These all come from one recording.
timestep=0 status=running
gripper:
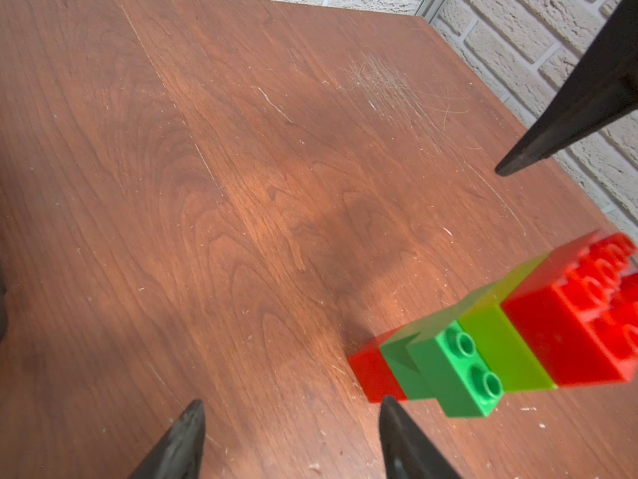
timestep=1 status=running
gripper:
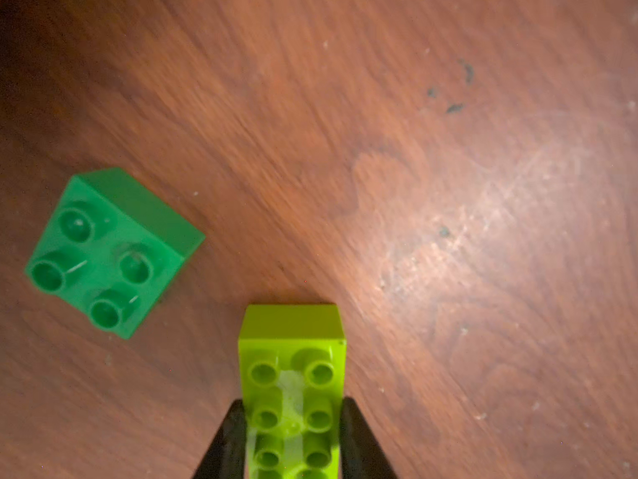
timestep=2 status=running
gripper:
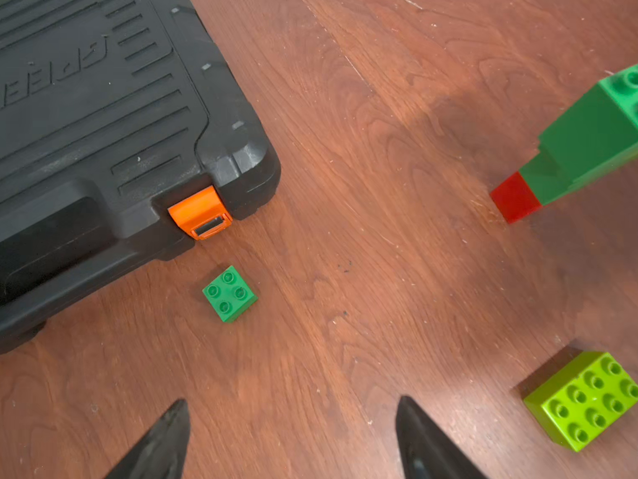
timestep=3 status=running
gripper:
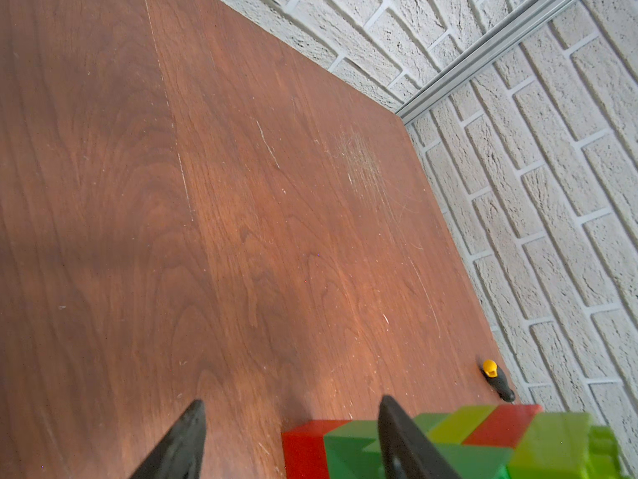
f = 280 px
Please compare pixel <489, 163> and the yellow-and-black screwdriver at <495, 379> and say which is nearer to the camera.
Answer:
Between pixel <489, 163> and the yellow-and-black screwdriver at <495, 379>, the one that comes first in depth is the yellow-and-black screwdriver at <495, 379>.
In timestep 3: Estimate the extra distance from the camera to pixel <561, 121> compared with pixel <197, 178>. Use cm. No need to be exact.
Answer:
Relative to the camera, pixel <561, 121> is deeper than pixel <197, 178> by 36 centimeters.
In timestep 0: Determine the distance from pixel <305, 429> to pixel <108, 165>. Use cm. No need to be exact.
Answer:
Taking depth into account, pixel <305, 429> and pixel <108, 165> are 21 centimeters apart.
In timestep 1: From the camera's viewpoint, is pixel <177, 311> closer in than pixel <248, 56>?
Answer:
no
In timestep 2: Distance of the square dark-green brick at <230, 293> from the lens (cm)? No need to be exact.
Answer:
The estimated depth of the square dark-green brick at <230, 293> from the camera is 23 centimeters.
